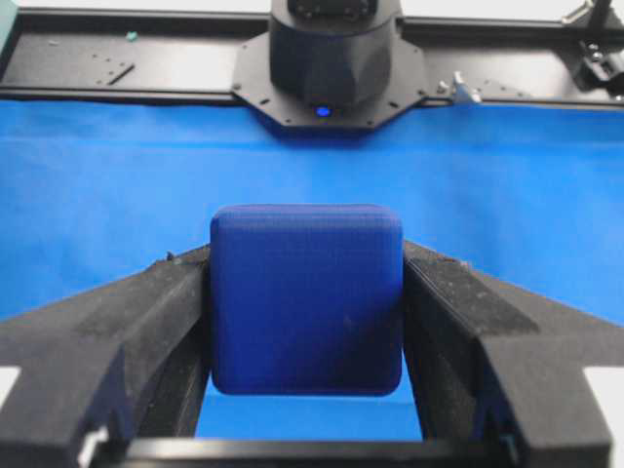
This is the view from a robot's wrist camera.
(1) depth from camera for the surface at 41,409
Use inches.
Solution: Its depth is about 3.6 in.
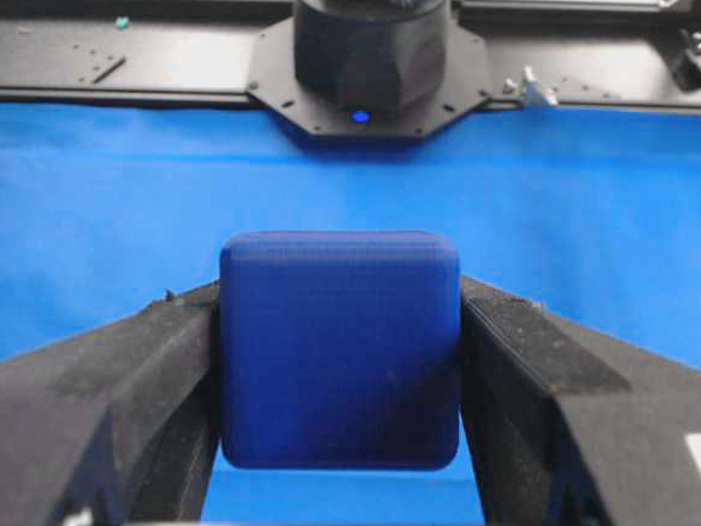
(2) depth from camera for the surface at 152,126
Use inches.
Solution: Its depth is about 24.0 in.
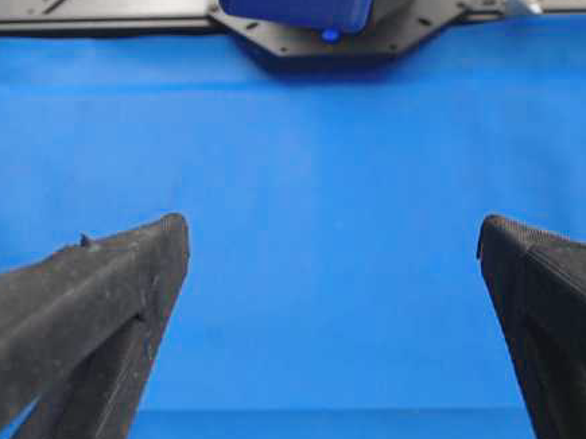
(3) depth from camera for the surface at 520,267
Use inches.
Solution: Its depth is about 5.4 in.
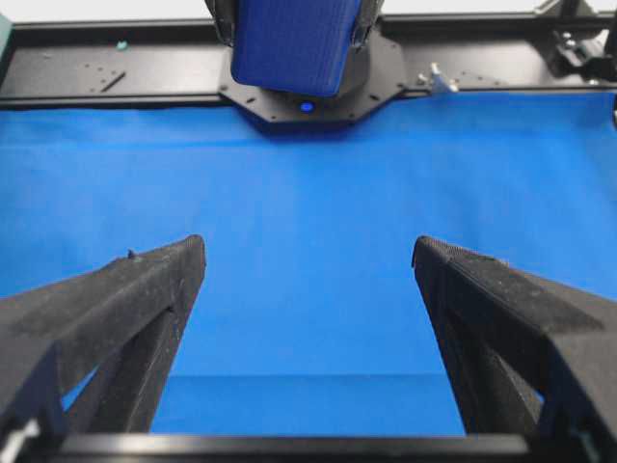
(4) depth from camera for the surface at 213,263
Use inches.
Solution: Its depth is about 20.0 in.
